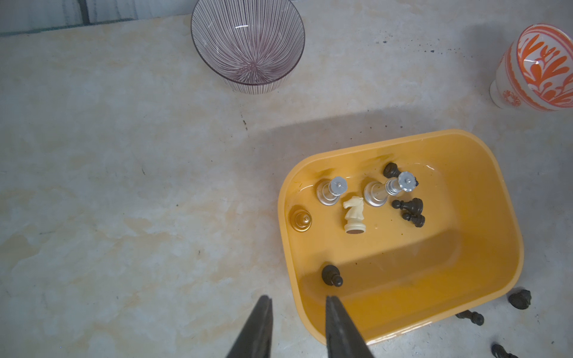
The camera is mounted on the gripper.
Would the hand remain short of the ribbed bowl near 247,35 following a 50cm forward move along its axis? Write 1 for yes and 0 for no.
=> 0
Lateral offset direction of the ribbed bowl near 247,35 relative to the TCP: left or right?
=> Left
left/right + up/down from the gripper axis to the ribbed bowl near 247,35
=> 5.4cm left; 13.3cm up
